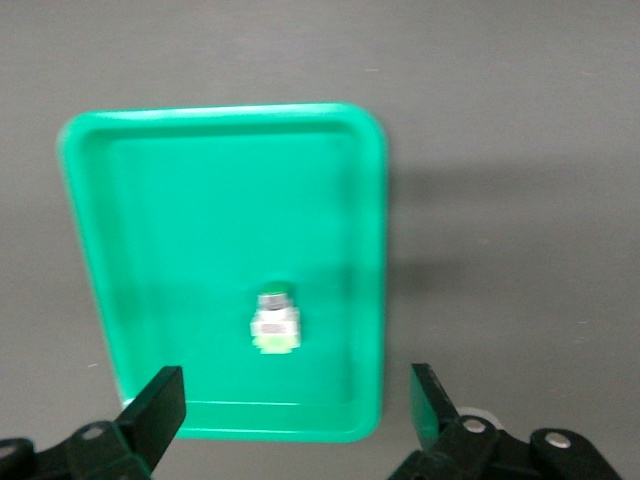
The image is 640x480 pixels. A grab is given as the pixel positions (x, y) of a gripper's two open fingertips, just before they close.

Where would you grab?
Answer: [[247, 314], [309, 314]]

